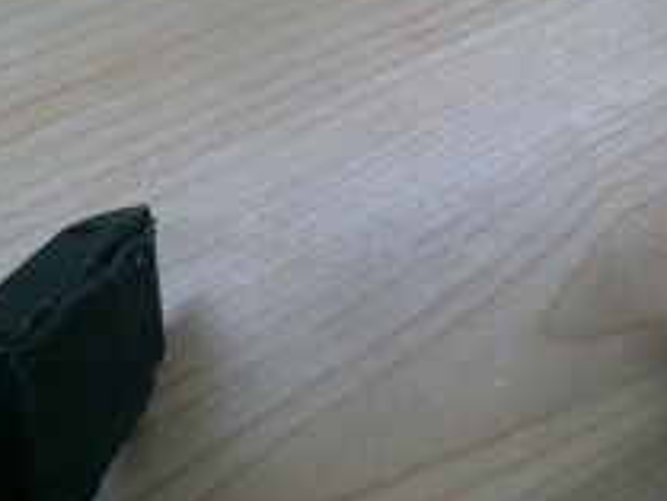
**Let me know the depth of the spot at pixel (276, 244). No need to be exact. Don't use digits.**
One hundred twelve millimetres.

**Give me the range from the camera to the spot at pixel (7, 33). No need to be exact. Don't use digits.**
One hundred thirty-two millimetres.

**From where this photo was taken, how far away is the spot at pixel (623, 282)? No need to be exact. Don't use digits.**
One hundred eight millimetres.

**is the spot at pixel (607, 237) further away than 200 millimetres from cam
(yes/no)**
No.

